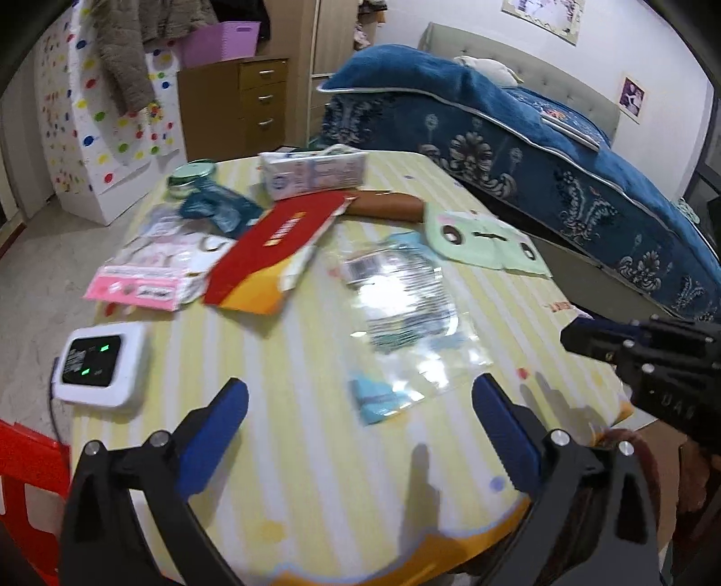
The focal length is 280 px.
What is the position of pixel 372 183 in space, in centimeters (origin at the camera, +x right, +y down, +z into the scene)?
(1.6, -14.8, 31.7)

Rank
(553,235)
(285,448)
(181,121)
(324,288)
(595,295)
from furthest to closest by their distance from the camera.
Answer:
(181,121) > (595,295) > (553,235) > (324,288) > (285,448)

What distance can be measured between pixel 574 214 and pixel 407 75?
18.38 inches

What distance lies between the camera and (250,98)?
3.196 feet

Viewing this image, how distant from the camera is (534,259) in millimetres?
254

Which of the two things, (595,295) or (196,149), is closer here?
(595,295)

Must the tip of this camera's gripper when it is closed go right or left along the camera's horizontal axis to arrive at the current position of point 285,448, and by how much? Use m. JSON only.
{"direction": "left", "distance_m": 0.038}

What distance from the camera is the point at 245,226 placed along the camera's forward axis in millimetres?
229

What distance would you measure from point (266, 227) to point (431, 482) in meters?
0.219

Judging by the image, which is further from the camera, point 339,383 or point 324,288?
point 324,288

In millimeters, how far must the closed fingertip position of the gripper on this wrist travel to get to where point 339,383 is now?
27

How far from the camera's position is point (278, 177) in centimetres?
24.0

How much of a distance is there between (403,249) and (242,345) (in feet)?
0.507

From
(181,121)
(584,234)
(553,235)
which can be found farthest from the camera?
(181,121)

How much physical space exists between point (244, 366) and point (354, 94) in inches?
22.44

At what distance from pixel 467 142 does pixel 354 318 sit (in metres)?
0.494

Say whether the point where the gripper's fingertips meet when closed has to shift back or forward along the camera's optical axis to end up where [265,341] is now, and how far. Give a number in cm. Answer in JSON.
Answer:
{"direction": "forward", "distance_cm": 3.4}

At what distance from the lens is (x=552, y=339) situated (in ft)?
0.630

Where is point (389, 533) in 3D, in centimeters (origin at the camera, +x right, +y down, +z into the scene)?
(1.4, 11.2, 10.1)

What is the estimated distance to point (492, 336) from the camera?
7.38 inches

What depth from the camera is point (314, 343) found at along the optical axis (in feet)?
0.551

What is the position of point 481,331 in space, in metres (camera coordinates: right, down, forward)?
(0.089, 0.019, 0.190)

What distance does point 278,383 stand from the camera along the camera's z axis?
0.148 meters

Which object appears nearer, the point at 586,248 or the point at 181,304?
the point at 181,304

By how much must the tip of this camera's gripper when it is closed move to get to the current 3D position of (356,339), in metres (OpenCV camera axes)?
(-0.002, -0.013, 0.043)

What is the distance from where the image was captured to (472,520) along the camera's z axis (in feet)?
0.346

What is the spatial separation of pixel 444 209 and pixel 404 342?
0.632 feet
